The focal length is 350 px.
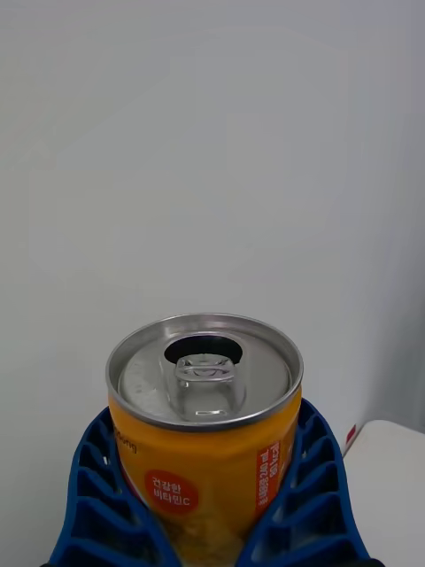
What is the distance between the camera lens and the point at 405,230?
0.633m

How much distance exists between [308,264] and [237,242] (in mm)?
129

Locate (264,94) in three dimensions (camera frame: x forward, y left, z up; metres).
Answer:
(0.289, -0.044, 0.160)

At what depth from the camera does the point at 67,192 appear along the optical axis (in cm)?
18.2

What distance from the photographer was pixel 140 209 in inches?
8.51

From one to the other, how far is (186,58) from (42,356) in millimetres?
205

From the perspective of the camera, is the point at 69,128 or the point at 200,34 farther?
the point at 200,34

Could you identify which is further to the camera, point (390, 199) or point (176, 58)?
point (390, 199)

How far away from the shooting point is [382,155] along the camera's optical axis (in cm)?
50.3

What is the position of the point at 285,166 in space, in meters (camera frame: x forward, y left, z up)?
(0.327, -0.070, 0.111)

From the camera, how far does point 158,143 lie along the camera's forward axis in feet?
0.720

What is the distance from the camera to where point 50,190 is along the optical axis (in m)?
0.176

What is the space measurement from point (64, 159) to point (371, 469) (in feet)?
2.057

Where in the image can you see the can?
(205, 425)

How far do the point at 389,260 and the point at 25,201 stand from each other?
23.08 inches

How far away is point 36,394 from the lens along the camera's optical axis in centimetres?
18.4

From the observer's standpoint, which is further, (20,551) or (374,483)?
(374,483)

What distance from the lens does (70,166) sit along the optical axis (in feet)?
0.595
